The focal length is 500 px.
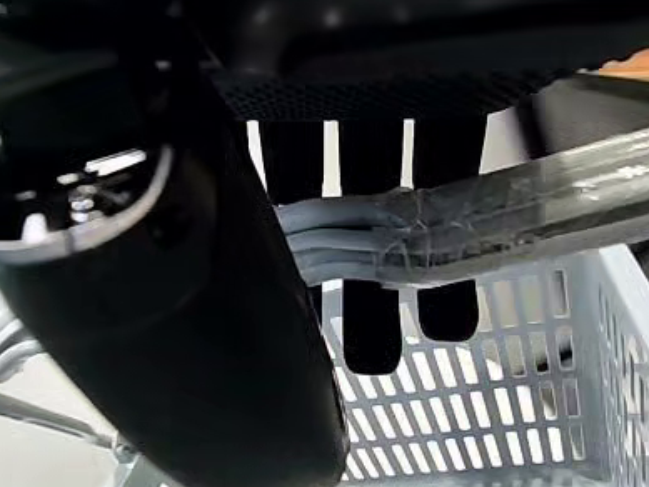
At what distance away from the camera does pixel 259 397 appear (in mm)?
71

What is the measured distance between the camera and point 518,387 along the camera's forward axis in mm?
326

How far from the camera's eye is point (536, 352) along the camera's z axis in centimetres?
30.8

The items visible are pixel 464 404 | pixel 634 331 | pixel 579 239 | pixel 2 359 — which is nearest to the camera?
pixel 579 239

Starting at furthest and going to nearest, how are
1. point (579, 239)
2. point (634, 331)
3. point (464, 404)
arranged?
point (464, 404) → point (634, 331) → point (579, 239)

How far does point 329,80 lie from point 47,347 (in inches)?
1.86

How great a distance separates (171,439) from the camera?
72 mm

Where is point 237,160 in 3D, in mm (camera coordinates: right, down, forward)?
(-11, -10, 62)

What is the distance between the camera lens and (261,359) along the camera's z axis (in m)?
0.068

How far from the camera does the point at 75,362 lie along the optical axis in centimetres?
6.0

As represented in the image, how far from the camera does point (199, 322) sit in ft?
0.198

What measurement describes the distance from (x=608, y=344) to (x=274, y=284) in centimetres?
23.7

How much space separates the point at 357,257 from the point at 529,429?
0.315m

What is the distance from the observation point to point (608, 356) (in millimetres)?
252

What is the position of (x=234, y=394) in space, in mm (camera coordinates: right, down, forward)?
(-12, 21, 69)

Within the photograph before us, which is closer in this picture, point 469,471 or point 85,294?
point 85,294

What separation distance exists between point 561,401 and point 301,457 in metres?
0.293

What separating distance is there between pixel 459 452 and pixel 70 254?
0.380 meters

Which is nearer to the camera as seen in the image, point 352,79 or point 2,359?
point 352,79

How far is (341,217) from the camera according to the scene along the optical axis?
93mm

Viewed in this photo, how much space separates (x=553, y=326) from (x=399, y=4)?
11.34 inches

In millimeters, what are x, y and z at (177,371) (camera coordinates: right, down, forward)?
(-19, 16, 64)

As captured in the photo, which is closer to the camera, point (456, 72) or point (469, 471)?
point (456, 72)
